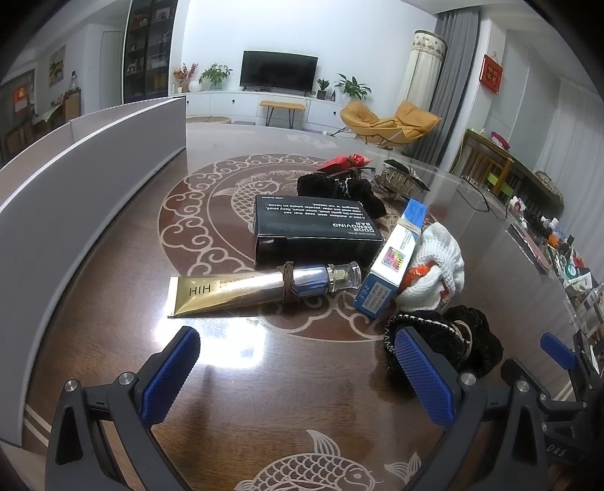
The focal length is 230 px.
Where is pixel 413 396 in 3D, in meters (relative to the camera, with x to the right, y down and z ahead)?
(0.083, 0.095, 0.132)

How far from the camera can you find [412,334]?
0.334 feet

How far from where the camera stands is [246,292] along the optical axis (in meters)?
0.16

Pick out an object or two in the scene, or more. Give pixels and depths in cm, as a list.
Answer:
- gold tube (264, 289): 16.2 cm
- black box (317, 226): 19.1 cm

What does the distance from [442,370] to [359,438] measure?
8.0 cm

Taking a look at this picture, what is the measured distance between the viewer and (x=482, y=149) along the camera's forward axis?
152.1 centimetres

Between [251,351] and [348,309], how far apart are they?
0.08 meters

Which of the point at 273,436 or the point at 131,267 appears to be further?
the point at 131,267

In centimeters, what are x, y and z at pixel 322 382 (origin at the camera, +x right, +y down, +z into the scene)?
(1.7, 7.7, 13.6)

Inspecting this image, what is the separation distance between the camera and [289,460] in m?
0.10

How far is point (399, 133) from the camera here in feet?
5.22

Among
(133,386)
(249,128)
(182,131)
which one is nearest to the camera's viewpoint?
(133,386)

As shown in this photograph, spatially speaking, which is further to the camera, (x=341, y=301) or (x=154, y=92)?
(x=154, y=92)

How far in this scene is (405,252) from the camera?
17.2 cm

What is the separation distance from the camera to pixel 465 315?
139 mm

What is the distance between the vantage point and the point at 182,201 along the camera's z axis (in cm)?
25.0

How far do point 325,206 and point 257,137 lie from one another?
1.124 feet

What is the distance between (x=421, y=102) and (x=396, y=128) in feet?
3.62
